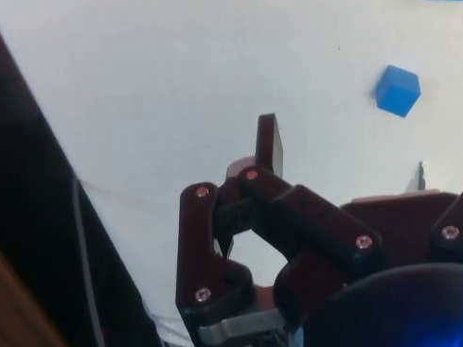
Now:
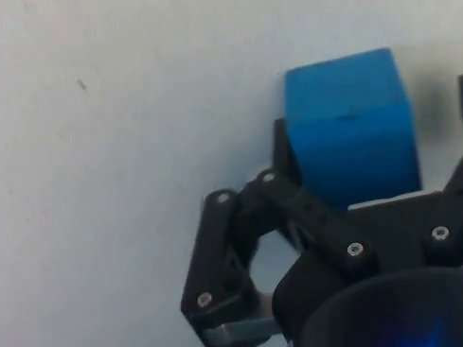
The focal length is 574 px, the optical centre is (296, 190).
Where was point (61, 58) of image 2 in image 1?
out of view
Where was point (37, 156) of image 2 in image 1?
out of view
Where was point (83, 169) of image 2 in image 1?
out of view
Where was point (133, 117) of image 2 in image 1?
out of view
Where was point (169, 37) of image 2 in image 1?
out of view
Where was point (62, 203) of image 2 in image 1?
out of view
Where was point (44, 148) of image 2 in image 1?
out of view
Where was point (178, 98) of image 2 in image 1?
out of view
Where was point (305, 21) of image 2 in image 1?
out of view
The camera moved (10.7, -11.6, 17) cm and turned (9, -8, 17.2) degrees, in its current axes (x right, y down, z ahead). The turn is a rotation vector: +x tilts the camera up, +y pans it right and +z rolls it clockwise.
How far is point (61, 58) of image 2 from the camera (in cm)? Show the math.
Same point in image 1: out of view, so can't triangulate
Estimated depth: about 25.3 cm
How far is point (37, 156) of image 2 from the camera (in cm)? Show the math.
Same point in image 1: out of view, so can't triangulate
Estimated depth: about 28.3 cm
